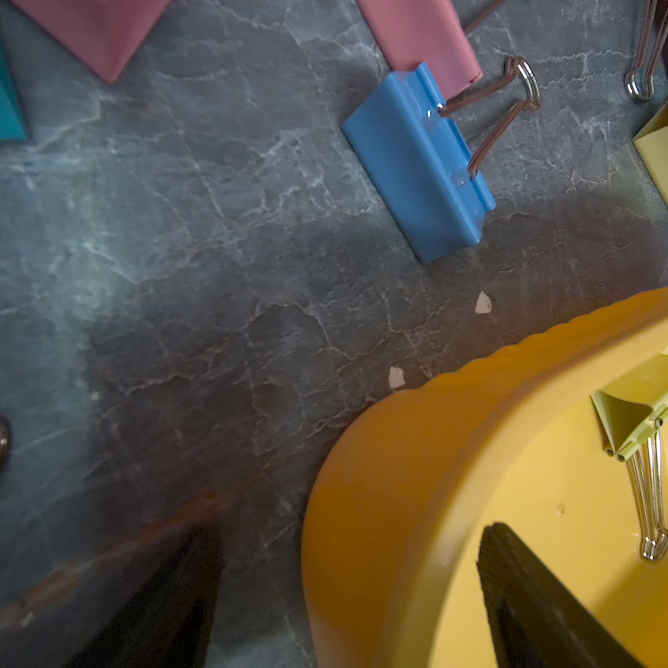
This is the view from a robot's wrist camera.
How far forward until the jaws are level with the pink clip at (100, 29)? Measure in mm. Still 35 mm.
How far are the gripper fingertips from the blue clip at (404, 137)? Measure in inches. I'd put it at 4 in.
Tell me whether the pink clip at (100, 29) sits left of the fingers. yep
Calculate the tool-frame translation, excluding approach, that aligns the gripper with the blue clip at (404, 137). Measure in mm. It's 15 mm to the right and 86 mm up in the gripper's frame.
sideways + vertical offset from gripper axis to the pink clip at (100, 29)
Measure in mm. The sideways and vertical offset from the gripper's axis to the pink clip at (100, 29) is 53 mm to the left and 106 mm up.
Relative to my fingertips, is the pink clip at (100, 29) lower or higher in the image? The pink clip at (100, 29) is higher in the image.
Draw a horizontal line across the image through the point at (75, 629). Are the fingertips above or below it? In the image, the fingertips are above the point at (75, 629).
